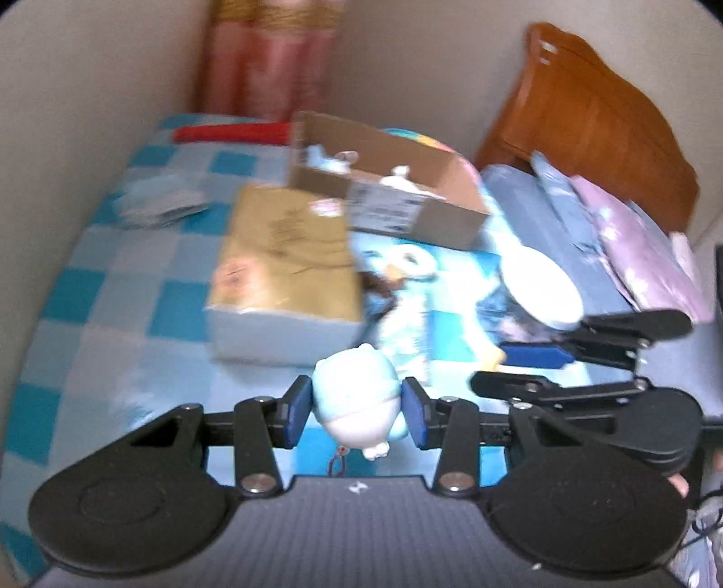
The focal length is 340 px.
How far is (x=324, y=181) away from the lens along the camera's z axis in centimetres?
29.9

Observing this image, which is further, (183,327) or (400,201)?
(400,201)

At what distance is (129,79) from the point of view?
0.248 metres

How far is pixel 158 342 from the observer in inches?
8.50

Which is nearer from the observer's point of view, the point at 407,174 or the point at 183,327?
the point at 183,327

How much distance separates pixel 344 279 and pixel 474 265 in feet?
0.766

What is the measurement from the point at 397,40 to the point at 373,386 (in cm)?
119.9

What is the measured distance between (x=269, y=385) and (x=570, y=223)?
1.049 m

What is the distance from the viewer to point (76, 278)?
21.7cm

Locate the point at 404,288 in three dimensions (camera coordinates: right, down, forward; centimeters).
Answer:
(4.4, -1.4, 32.1)

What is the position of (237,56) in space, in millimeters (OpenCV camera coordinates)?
(-224, -460, 473)

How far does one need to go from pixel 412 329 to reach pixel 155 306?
209 millimetres

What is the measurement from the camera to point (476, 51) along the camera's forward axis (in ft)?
2.982

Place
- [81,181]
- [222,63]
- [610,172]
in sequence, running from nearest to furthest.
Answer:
[81,181], [222,63], [610,172]

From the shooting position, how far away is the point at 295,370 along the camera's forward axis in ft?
0.784

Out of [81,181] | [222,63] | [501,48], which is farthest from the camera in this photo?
[501,48]

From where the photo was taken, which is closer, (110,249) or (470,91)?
(110,249)

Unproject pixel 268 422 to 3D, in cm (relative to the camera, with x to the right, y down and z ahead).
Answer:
(-2.8, 3.7, 9.7)

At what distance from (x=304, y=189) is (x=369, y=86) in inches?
38.58

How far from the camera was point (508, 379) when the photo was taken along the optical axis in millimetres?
180

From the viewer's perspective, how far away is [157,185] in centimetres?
26.3

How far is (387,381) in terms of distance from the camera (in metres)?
0.135

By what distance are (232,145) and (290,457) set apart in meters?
0.400
